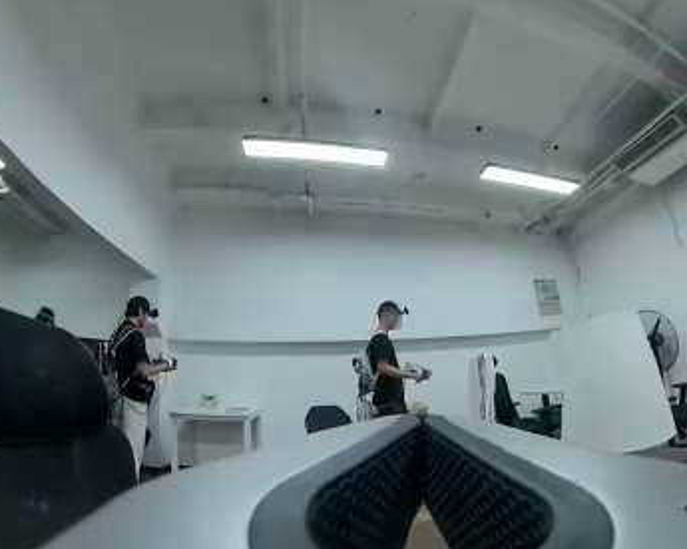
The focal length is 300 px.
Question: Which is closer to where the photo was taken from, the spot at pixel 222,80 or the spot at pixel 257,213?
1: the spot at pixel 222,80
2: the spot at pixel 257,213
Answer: 1

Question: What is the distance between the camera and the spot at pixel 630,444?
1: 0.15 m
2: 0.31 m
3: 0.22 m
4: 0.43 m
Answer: 3

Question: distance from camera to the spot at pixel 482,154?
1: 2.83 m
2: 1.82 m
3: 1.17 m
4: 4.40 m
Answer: 1

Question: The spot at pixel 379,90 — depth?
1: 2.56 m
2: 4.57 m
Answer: 1

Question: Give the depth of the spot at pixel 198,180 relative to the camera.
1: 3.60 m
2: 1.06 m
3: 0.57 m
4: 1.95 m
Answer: 1

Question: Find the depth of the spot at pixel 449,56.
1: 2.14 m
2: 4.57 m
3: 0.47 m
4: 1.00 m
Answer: 1

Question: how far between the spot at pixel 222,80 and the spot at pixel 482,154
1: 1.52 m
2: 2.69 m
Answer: 2

